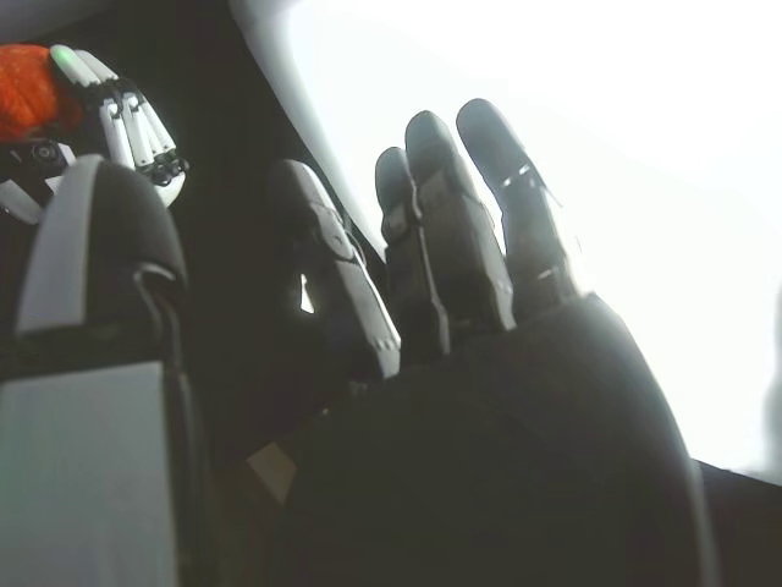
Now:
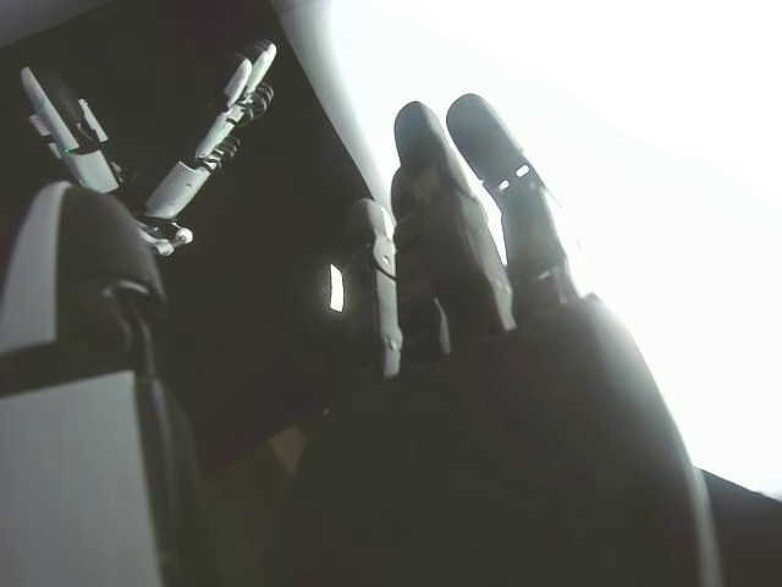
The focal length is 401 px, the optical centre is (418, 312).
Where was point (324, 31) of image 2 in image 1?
[287, 43]
